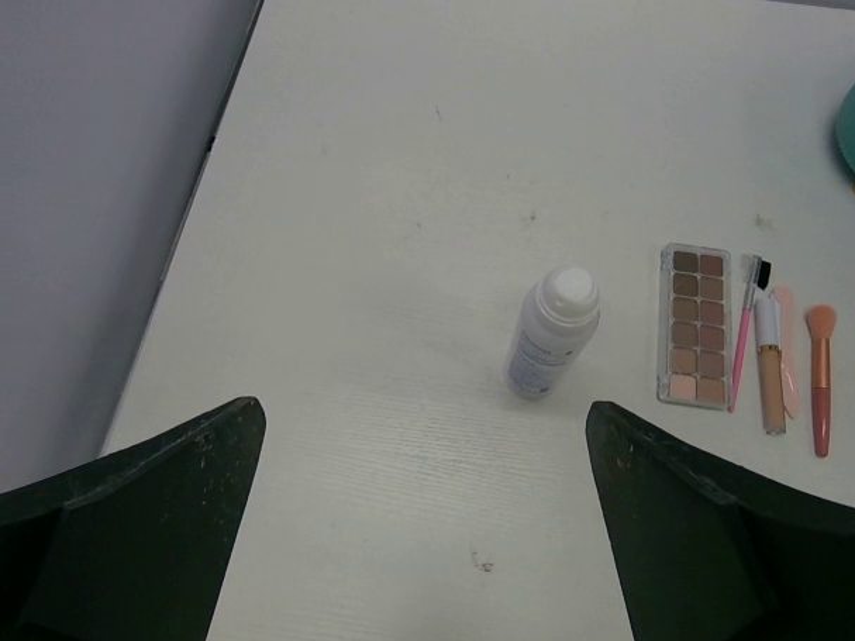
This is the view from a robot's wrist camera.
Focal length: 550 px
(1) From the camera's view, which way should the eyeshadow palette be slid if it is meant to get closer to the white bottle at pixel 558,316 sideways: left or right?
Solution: Left.
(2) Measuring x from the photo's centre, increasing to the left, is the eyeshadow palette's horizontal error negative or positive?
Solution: Negative.
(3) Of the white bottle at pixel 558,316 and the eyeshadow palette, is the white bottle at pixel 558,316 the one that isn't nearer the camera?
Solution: No.
